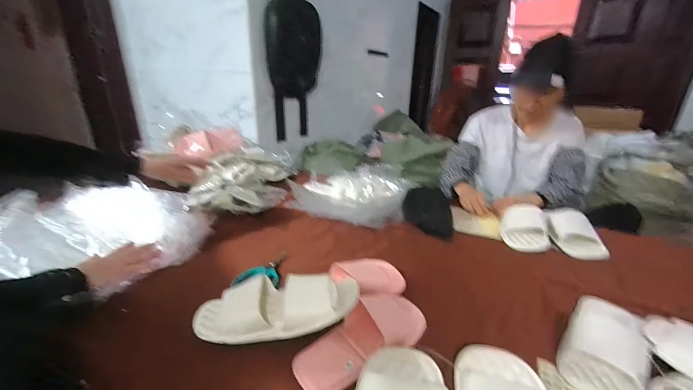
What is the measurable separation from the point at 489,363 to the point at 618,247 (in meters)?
0.647

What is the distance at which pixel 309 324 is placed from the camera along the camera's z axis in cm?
46.4

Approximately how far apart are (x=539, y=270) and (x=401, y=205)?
0.387 meters

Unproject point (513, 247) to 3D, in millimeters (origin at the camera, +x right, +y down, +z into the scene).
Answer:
(424, 133, 769)

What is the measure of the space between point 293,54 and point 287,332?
1.905 meters

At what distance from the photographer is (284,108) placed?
211.2cm

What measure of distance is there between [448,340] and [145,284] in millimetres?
600

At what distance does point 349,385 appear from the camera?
0.405m

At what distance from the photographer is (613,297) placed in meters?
0.579

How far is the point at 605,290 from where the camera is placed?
60.8 cm

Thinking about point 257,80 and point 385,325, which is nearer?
point 385,325

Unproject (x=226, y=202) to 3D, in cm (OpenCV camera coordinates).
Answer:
(-33.9, 2.0, 85.5)

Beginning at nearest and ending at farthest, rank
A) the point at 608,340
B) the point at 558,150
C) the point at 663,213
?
1. the point at 608,340
2. the point at 558,150
3. the point at 663,213

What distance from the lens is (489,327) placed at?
52.2 centimetres

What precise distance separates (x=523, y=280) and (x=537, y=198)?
18.91 inches

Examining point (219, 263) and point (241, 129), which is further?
point (241, 129)

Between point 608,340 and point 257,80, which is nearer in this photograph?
point 608,340

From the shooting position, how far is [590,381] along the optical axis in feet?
1.383

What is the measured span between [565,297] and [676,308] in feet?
0.910

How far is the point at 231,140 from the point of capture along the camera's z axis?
1205mm

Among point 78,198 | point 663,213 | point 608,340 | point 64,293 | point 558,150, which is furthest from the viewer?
point 663,213

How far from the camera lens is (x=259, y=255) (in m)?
0.710

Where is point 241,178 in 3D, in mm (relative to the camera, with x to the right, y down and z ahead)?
(-375, -58, 1082)
